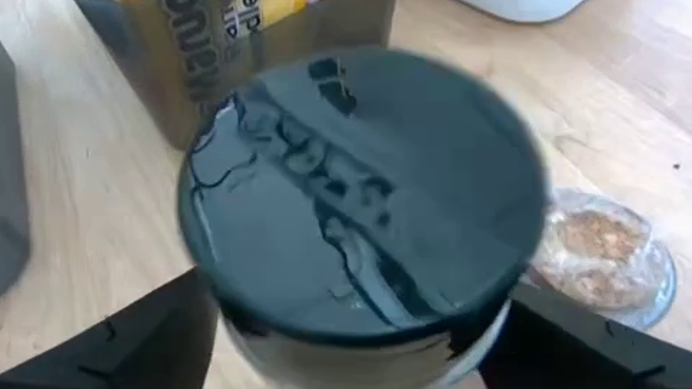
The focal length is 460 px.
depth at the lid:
63 mm
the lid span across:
50 mm
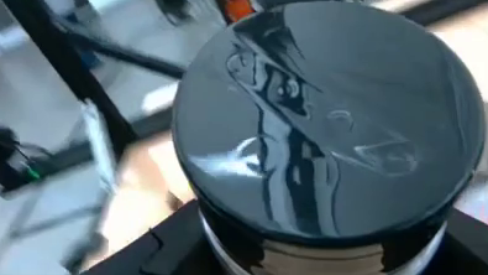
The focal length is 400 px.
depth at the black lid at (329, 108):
57 mm
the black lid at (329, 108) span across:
43 mm
